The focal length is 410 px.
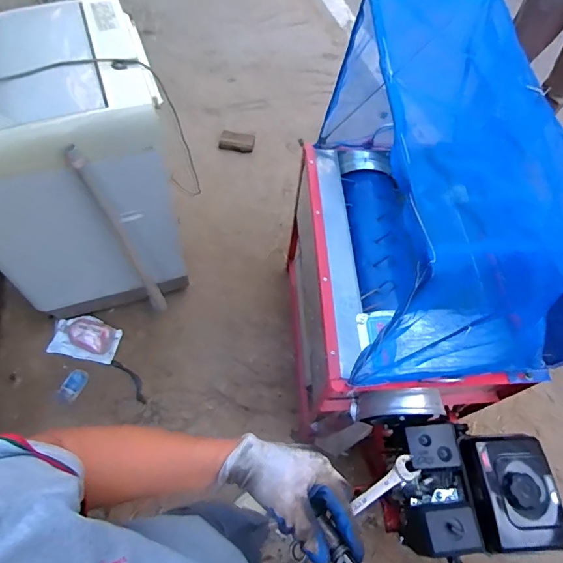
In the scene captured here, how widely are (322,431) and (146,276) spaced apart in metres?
0.797

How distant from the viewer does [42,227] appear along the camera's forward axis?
4.274 ft

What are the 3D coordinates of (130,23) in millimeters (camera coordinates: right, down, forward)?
(-434, -741, 1169)

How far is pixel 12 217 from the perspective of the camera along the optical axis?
1.210 metres

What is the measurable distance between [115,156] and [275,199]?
3.326 feet

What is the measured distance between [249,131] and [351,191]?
3.832 feet

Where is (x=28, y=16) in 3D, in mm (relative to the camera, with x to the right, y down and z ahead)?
(-705, -738, 1133)

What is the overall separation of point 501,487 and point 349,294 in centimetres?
54.7

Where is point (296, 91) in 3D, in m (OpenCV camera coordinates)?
(0.093, -1.200, 2.570)

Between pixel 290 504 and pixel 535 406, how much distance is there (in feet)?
5.181

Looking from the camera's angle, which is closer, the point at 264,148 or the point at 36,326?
the point at 36,326

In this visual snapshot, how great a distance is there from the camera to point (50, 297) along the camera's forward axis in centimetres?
154.3

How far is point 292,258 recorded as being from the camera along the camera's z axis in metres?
1.651

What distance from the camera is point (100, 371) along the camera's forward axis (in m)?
1.571

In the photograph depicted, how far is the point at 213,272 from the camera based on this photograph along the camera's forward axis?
1.821 m

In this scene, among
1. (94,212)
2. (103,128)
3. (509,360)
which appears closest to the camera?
(509,360)

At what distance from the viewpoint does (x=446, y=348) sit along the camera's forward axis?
839 millimetres

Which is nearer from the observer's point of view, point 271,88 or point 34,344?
point 34,344

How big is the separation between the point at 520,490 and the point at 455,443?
15.3 centimetres

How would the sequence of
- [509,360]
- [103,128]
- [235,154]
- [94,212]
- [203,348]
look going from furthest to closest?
1. [235,154]
2. [203,348]
3. [94,212]
4. [103,128]
5. [509,360]

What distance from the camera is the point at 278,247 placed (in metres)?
1.910

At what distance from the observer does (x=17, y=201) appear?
3.853 feet

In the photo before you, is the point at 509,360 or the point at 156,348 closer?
the point at 509,360
